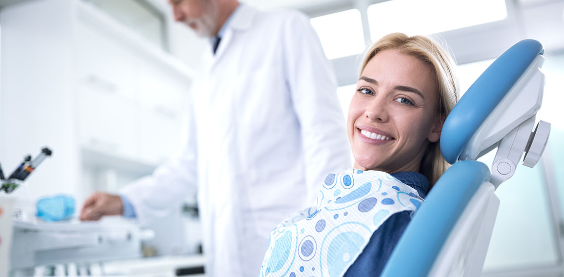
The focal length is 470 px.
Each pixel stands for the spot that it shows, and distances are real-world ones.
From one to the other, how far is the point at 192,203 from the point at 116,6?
1.59 metres

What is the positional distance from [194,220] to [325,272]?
319 cm

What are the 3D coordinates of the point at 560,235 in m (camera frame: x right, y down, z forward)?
(2.09, 0.73, 3.54)

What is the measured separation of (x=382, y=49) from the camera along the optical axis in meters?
0.85

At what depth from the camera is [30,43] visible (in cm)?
253

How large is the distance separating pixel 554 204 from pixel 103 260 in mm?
3396

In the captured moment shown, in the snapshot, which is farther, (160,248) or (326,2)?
(326,2)

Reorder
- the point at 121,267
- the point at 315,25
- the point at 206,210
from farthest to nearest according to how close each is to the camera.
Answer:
the point at 315,25 > the point at 121,267 > the point at 206,210

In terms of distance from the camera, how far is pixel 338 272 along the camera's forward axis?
1.98 feet

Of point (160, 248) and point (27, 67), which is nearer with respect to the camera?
point (27, 67)

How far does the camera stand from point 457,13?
3832 mm

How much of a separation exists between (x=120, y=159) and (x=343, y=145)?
2.01 meters

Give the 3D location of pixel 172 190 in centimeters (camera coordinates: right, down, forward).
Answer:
(-39, 19, 171)

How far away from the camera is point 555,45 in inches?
143

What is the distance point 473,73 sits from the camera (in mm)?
3840

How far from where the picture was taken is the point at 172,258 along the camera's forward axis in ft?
9.24

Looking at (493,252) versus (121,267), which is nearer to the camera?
(121,267)

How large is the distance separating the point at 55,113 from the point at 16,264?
1.45 m

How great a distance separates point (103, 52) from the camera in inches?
108

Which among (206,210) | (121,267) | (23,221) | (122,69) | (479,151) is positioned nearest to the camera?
(479,151)

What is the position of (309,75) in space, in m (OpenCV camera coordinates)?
(0.08, -0.19, 1.41)

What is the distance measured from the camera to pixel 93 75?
103 inches

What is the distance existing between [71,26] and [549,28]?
3432mm
